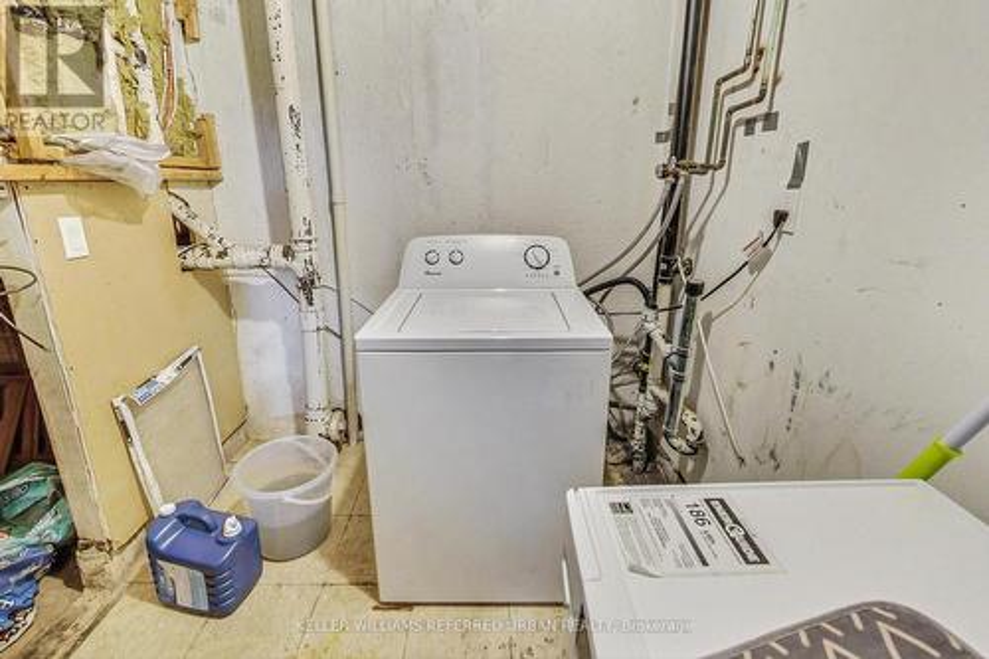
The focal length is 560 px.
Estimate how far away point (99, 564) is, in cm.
151.7
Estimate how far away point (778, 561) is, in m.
0.801
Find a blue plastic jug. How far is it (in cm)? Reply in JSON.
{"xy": [202, 559], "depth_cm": 142.9}
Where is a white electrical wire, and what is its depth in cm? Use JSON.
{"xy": [720, 398], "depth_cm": 161.8}
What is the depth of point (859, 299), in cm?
112.4
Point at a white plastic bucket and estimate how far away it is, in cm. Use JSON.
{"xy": [289, 493], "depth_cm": 159.1}
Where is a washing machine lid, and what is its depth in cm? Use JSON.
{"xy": [483, 321], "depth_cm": 143.3}
